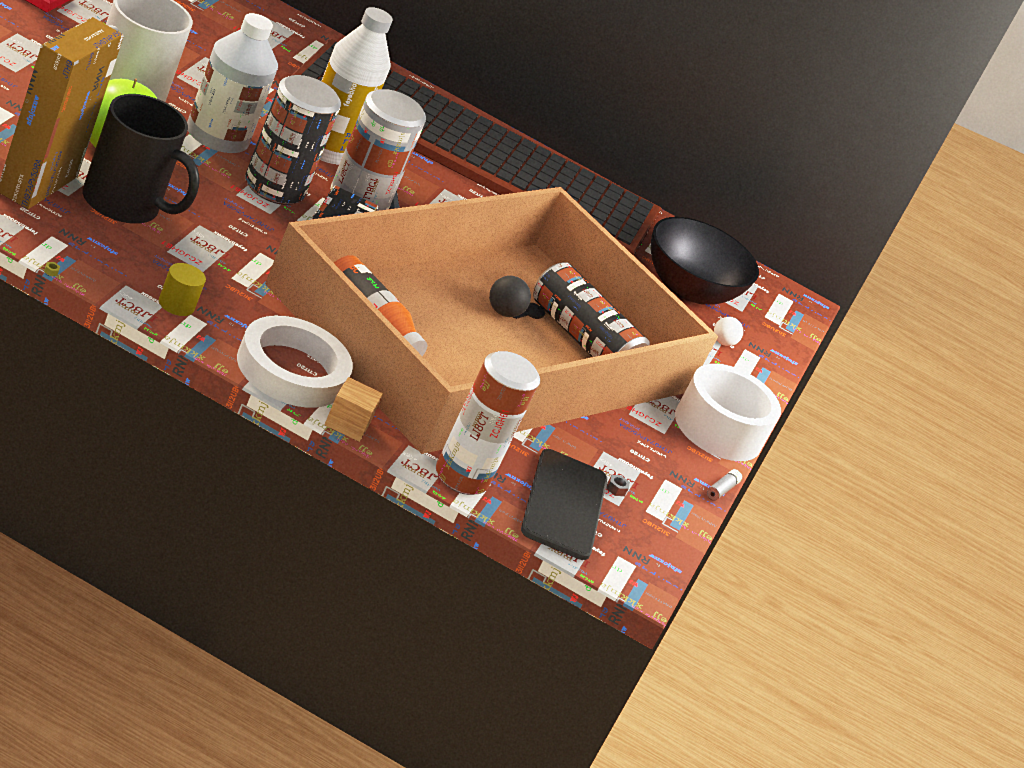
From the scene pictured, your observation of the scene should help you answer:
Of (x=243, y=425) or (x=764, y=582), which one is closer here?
(x=243, y=425)

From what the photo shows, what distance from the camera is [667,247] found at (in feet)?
8.60

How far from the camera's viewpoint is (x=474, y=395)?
2.09 meters

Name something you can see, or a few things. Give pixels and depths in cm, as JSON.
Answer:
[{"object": "battery", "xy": [724, 485], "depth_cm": 229.3}, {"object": "phone", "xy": [564, 504], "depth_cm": 217.6}]

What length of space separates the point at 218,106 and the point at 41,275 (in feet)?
1.14

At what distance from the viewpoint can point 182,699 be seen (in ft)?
10.42

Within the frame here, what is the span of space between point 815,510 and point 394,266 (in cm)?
189.4

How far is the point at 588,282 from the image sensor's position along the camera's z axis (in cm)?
242.1

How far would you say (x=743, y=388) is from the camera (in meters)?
2.41

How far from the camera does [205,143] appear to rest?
8.052 ft

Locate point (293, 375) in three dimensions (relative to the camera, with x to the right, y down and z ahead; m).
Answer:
(-0.201, -0.008, 2.147)

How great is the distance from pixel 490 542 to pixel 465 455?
8.3 cm

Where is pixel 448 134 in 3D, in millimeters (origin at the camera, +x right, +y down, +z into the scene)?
(-72, -282, 2641)

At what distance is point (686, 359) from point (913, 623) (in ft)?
5.69

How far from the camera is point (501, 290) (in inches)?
93.76

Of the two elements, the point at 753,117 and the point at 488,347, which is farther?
the point at 753,117

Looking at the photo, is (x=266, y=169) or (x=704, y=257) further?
(x=704, y=257)

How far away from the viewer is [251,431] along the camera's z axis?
10.095 ft
